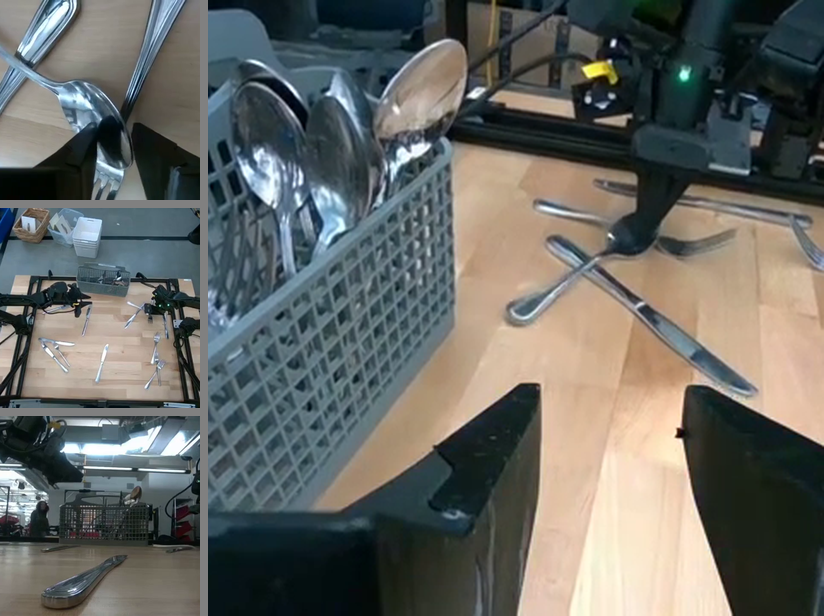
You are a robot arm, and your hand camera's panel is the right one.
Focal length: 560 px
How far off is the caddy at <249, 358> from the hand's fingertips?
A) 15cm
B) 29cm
A)
